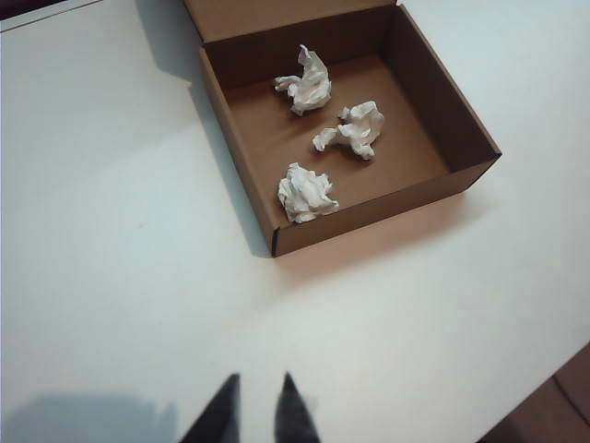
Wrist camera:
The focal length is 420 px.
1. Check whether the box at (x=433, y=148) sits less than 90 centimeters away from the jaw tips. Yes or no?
Yes.
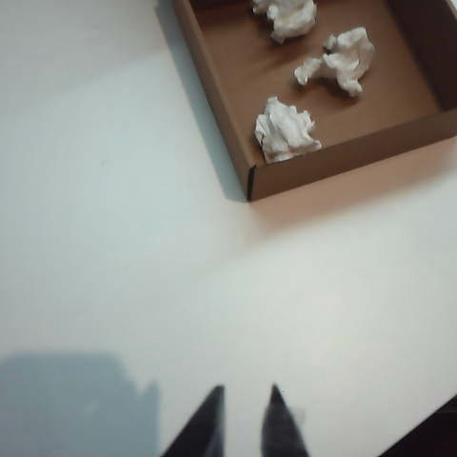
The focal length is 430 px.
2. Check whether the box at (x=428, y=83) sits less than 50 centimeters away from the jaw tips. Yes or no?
Yes.
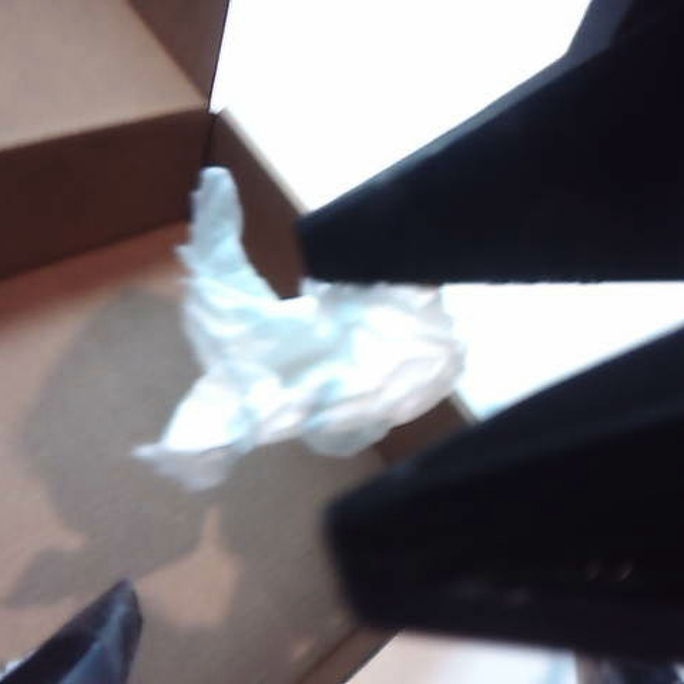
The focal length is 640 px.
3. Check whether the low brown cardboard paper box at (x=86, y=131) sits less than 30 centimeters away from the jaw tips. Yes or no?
Yes.
